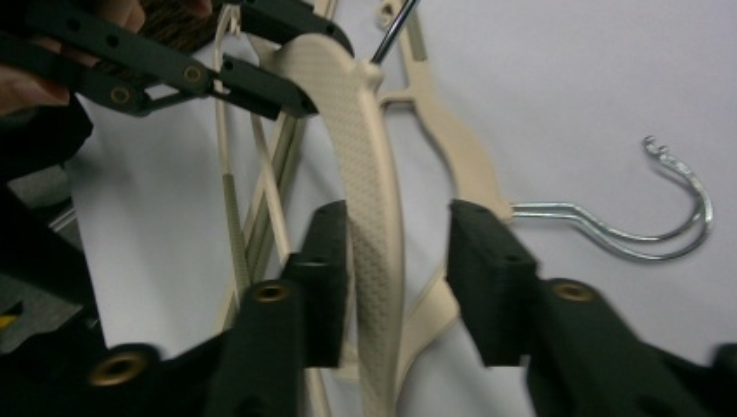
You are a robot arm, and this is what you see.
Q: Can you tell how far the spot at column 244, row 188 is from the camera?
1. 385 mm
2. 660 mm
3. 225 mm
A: 3
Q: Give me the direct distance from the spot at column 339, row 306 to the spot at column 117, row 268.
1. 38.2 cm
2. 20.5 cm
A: 2
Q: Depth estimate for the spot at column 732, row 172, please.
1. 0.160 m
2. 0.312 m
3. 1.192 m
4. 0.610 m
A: 1
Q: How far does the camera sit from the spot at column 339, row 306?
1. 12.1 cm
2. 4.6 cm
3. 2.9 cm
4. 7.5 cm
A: 4
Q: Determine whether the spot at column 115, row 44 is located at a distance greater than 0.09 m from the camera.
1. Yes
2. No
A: 1
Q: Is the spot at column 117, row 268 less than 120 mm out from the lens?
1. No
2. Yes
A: 1
